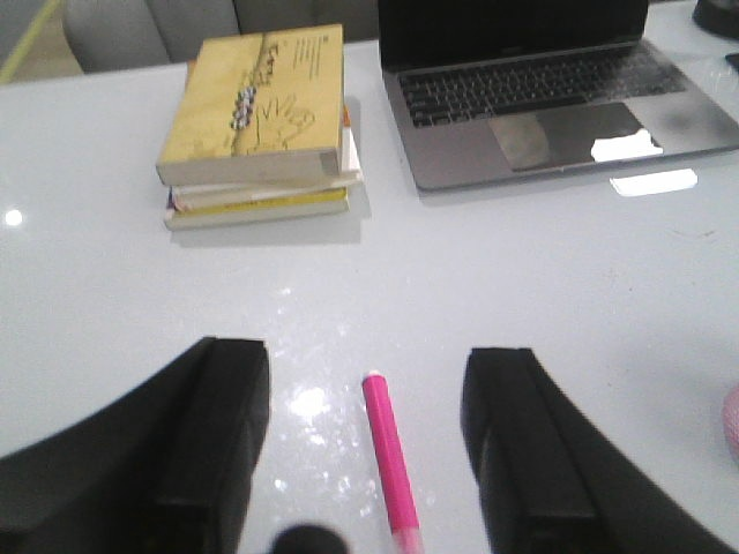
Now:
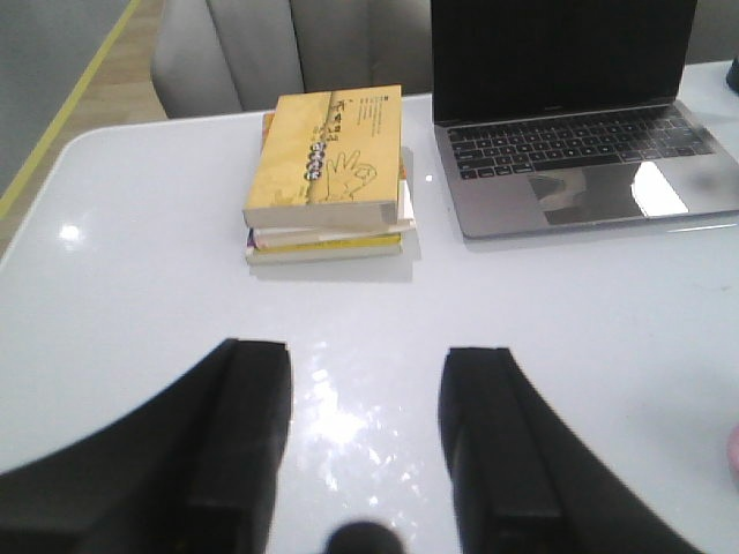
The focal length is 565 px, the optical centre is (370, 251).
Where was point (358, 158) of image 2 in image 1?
[293, 103]
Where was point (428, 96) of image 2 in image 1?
[375, 42]
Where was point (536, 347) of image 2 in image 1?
[503, 309]
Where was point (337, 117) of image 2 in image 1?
[270, 60]
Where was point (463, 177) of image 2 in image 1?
[416, 125]
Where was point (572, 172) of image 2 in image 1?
[535, 116]
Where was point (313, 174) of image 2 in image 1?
[240, 123]
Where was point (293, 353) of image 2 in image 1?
[223, 330]
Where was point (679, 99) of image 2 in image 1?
[645, 37]
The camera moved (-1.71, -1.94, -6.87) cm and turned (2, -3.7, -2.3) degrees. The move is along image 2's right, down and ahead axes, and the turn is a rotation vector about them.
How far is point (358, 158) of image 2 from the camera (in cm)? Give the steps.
Match in image 1: (293, 103)
Lens distortion: small
Corrected for the turn = (293, 103) rotated by (-2, 3.7, 2.3) degrees = (336, 123)
Parallax in y = 123 − 158 = -35 px
Pixels from centre = 123 − 251 = -128 px
Depth = (focal length × move down − pixels from centre × move ahead) / parallax = (565 × (-1.94) − (-128) × (-6.87)) / (-35) = (-1096.1 − 879.36) / (-35) = -1975.46 / (-35) = 56.4 cm
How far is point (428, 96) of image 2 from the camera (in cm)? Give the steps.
Match in image 1: (375, 42)
Lens distortion: small
Corrected for the turn = (375, 42) rotated by (-2, 3.7, 2.3) degrees = (419, 65)
Parallax in y = 65 − 96 = -31 px
Pixels from centre = 65 − 251 = -186 px
Depth = (focal length × move down − pixels from centre × move ahead) / parallax = (565 × (-1.94) − (-186) × (-6.87)) / (-31) = (-1096.1 − 1277.82) / (-31) = -2373.92 / (-31) = 76.6 cm
